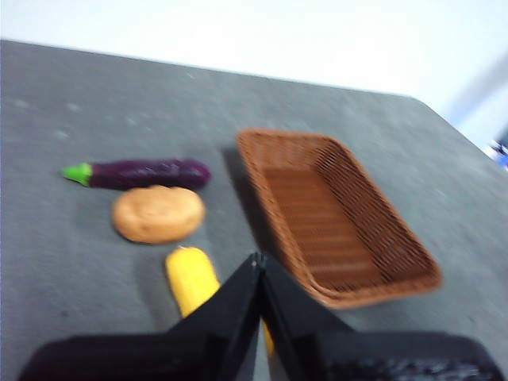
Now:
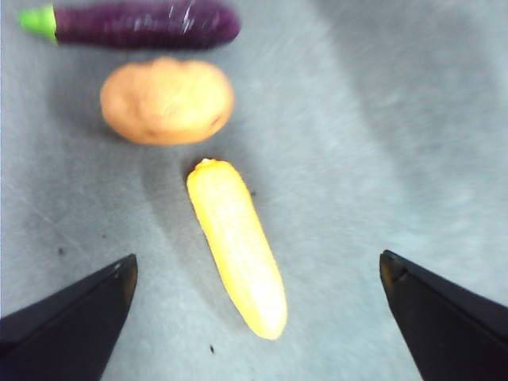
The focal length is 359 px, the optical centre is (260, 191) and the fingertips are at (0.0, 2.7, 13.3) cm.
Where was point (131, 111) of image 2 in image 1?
[132, 212]
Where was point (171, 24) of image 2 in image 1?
[164, 171]
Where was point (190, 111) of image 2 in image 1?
[173, 212]
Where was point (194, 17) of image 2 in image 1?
[179, 168]
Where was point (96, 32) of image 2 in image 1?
[114, 177]
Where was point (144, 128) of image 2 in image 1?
[140, 223]
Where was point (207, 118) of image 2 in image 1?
[184, 218]
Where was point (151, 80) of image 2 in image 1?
[148, 194]
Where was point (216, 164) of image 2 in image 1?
[189, 249]
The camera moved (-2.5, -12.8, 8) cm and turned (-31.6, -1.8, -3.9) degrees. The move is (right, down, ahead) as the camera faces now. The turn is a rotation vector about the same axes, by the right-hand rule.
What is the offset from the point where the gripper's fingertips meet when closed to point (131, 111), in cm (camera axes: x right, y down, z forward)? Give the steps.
Same point in image 1: (132, 212)
Lens distortion: small
Corrected for the turn = (132, 212) rotated by (31.6, 1.8, 3.9) degrees = (134, -11)
Shift in y = -11 - 111 = -122 px
Pixels from centre = -11 - 191 = -202 px
Depth = (focal length * move down - pixels from centre * move ahead) / shift = (359 * (-12.8) - (-202) * 8) / (-122) = (-4595.2 - (-1616)) / (-122) = -2979.2 / (-122) = 24.4 cm
Right of the camera = (x - centre x) * depth / focal length = (131 - 260) * 24.4 / 359 = -8.8 cm
Down from the camera = (y - centre y) * depth / focal length = (111 - 191) * 24.4 / 359 = -5.4 cm
Offset = (right, down, depth) - fingertips = (-8.8, -5.4, 24.4) - (0.0, 2.7, 13.3) = (-8.8, -8.1, 11.1) cm
Is that point where the fingertips would close? no
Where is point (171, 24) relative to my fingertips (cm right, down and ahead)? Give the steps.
Same point in image 1: (164, 171)
Lens distortion: small
Corrected for the turn = (164, 171) rotated by (31.6, 1.8, 3.9) degrees = (166, -65)
Shift in y = -65 - 24 = -89 px
Pixels from centre = -65 - 191 = -256 px
Depth = (focal length * move down - pixels from centre * move ahead) / shift = (359 * (-12.8) - (-256) * 8) / (-89) = (-4595.2 - (-2048)) / (-89) = -2547.2 / (-89) = 28.6 cm
Right of the camera: about -7.0 cm
Down from the camera: about -13.2 cm
Offset = (right, down, depth) - fingertips = (-7.0, -13.2, 28.6) - (0.0, 2.7, 13.3) = (-7.0, -15.9, 15.3) cm
Is that point where the fingertips would close? no
